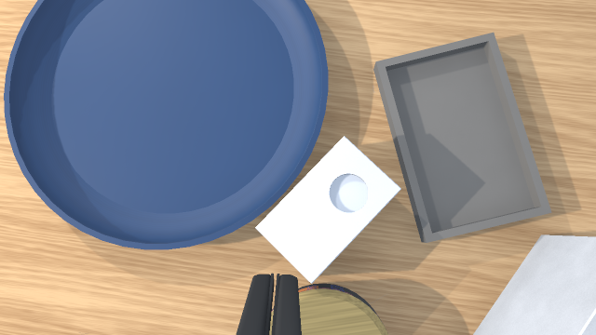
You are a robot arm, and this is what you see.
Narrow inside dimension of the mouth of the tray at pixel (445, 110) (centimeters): 7.3 cm
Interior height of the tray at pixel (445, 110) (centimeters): 1.0 cm
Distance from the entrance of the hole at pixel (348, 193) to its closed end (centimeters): 0.4 cm
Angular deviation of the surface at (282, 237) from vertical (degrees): 90 deg
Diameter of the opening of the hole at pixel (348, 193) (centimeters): 2.4 cm
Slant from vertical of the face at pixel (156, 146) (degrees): 90 deg
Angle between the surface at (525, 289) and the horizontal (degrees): 90 deg
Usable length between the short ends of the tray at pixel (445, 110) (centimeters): 11.7 cm
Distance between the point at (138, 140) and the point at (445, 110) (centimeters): 22.0 cm
